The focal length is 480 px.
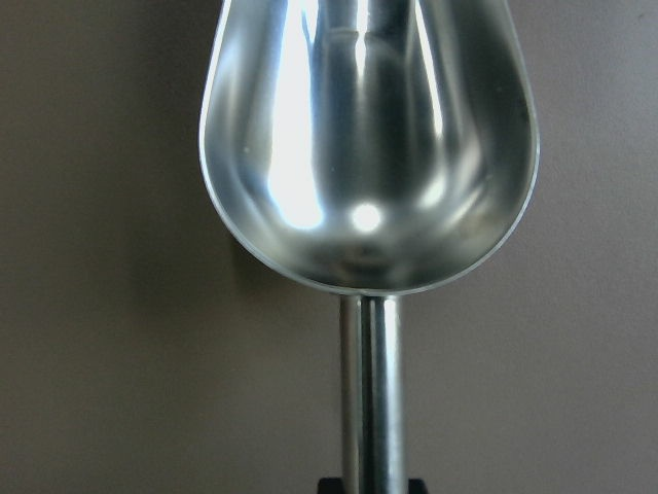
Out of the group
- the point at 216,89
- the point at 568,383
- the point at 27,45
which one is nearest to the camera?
the point at 216,89

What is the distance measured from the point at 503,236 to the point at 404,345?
0.08 metres

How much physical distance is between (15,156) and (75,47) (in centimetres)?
4.7

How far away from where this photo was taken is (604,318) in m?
0.20

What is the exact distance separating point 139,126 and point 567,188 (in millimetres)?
169

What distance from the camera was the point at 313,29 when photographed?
0.458 feet

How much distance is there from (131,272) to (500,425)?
0.536 feet

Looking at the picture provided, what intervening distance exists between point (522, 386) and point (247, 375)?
4.50 inches

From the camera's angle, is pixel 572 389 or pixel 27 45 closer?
pixel 27 45

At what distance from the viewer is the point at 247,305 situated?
189 millimetres

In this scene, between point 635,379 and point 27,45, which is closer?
point 27,45

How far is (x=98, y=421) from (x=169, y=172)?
4.11 inches

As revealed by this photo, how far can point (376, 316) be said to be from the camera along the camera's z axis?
11.1 centimetres

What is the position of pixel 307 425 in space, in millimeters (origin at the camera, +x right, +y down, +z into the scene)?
(-9, 74, 196)

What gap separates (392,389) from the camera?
0.11m

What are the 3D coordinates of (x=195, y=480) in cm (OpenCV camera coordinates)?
(-5.5, 9.7, 19.6)

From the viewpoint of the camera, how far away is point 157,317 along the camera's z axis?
18.8 centimetres

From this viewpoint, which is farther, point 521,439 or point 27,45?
point 521,439

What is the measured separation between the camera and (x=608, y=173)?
190 millimetres

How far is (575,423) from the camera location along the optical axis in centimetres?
20.1

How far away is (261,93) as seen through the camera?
0.14 m

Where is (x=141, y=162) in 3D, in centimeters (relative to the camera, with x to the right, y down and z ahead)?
(-7.2, -3.2, 18.1)

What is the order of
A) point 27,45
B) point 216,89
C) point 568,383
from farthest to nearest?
point 568,383
point 27,45
point 216,89
